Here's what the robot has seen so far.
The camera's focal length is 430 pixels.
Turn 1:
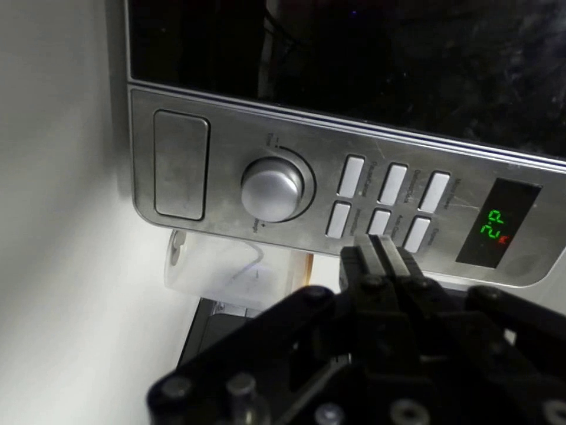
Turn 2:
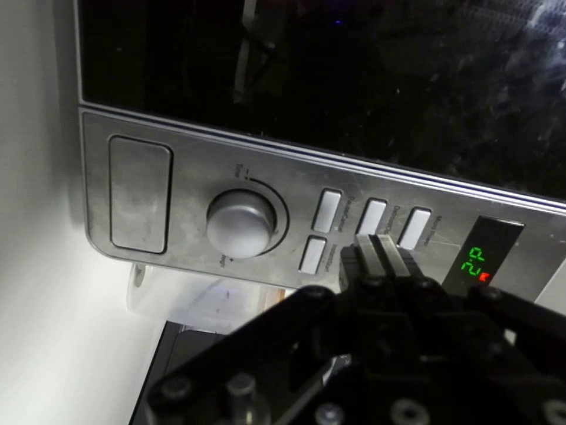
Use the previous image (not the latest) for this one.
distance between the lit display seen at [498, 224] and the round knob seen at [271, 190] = 12.2cm.
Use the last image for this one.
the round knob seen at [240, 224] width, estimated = 3.1cm.
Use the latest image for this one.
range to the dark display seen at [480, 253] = 21.7cm.
